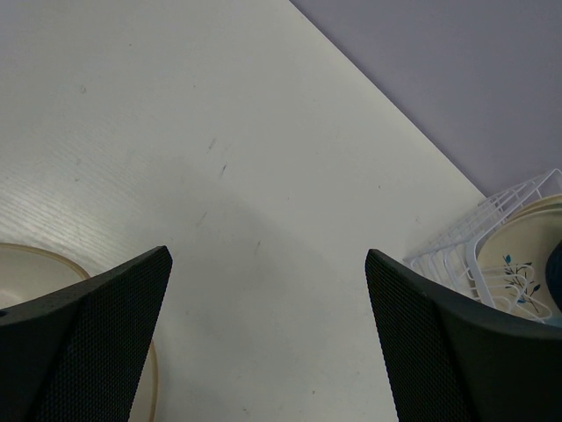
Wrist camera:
distance from fingertips to the plate at pixel 33,272 (cm) ... 20.7
gripper tip distance to the rack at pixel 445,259 (cm) ... 43.6
